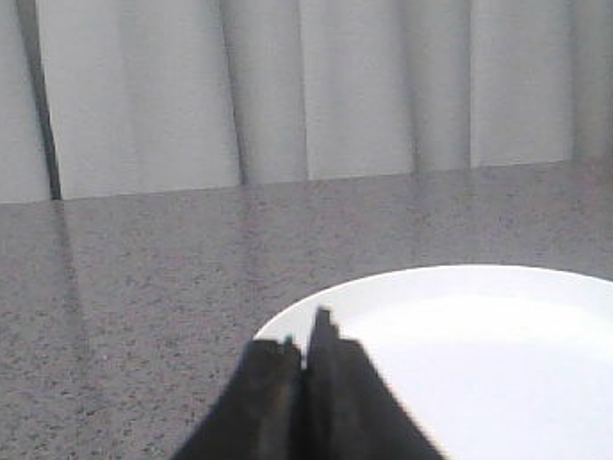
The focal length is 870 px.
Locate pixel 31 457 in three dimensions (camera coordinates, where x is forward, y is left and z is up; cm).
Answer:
(34.4, 10.7, -8.8)

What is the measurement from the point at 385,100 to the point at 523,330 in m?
0.33

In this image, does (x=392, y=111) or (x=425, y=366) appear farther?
(x=392, y=111)

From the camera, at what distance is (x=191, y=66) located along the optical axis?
2.276 ft

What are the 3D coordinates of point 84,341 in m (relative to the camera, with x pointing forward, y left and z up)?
(0.446, 0.112, -0.056)

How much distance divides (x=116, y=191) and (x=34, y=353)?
0.31 m

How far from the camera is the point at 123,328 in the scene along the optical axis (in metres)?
0.46

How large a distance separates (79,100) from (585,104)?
413 mm

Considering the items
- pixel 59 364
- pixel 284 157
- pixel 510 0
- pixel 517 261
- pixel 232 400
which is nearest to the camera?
pixel 232 400

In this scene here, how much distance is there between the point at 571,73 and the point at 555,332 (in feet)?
1.18

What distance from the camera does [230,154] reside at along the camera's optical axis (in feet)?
2.35

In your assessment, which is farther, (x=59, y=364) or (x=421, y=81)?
(x=421, y=81)

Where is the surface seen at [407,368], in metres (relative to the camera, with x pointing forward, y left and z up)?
(0.385, -0.044, -0.060)

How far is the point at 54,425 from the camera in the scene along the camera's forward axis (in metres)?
0.37

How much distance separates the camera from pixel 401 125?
0.71 meters

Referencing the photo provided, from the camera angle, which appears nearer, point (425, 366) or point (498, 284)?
point (425, 366)

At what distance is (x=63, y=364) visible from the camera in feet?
1.39

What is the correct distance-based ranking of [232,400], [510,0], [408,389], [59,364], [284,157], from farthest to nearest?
1. [284,157]
2. [510,0]
3. [59,364]
4. [408,389]
5. [232,400]

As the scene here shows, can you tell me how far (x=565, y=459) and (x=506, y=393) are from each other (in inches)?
2.03

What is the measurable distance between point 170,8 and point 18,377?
0.36 m

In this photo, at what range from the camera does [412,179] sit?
0.70 m

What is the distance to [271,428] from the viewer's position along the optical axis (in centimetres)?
9.3

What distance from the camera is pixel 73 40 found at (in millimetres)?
687
